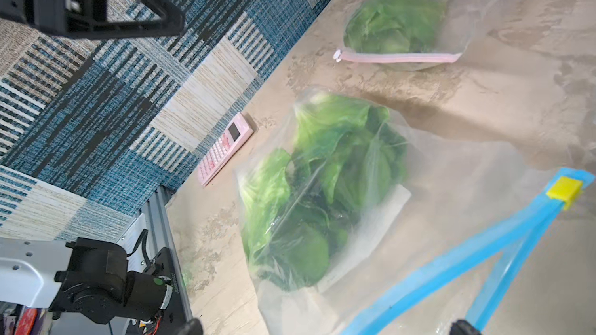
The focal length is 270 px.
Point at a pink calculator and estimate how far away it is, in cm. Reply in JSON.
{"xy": [238, 131], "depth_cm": 55.0}
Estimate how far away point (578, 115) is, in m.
0.247
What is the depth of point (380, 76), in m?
0.417
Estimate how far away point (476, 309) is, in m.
0.218
